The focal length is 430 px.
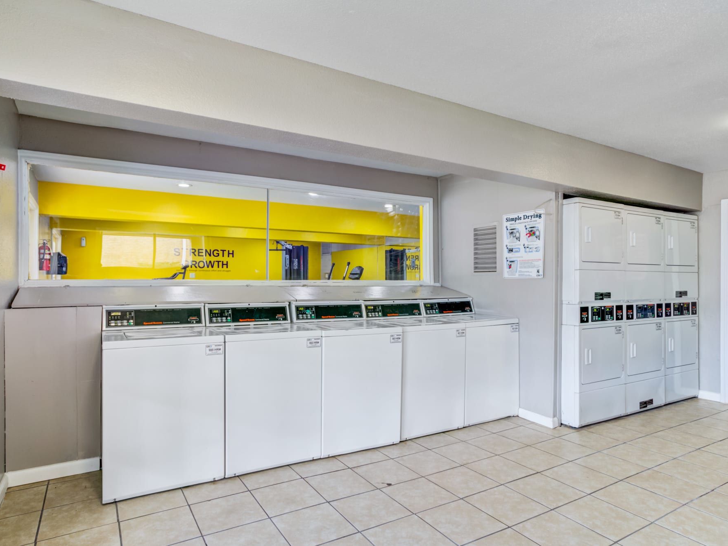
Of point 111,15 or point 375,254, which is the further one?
point 375,254

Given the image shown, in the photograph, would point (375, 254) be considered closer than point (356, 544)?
No

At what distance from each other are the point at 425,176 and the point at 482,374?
233 cm

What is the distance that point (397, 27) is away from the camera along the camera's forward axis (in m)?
2.08

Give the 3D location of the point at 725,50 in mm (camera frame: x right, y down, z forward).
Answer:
(1904, -1175, 2318)

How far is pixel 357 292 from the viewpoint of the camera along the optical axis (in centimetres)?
425

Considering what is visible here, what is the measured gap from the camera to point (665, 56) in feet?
7.80

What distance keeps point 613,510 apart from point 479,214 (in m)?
2.88

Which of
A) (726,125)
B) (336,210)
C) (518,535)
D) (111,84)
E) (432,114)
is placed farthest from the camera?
(336,210)

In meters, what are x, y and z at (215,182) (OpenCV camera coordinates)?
(-1.30, -0.80, 3.73)

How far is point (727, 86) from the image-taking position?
9.07 ft

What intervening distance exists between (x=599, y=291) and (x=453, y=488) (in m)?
2.40

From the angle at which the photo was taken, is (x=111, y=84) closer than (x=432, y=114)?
Yes

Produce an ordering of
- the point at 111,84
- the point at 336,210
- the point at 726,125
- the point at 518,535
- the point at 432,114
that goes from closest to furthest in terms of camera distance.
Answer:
the point at 111,84 < the point at 518,535 < the point at 432,114 < the point at 726,125 < the point at 336,210

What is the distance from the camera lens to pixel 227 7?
1.90 m

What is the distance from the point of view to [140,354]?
2570 millimetres

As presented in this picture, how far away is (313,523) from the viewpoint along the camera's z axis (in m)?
2.37

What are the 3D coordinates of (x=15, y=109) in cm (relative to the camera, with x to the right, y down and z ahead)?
(-237, -111, 286)

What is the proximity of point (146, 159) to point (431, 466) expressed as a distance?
10.6 feet

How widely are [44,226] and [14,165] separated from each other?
601mm

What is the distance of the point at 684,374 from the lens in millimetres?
4943

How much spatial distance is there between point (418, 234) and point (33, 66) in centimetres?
408

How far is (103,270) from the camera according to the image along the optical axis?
3573 millimetres
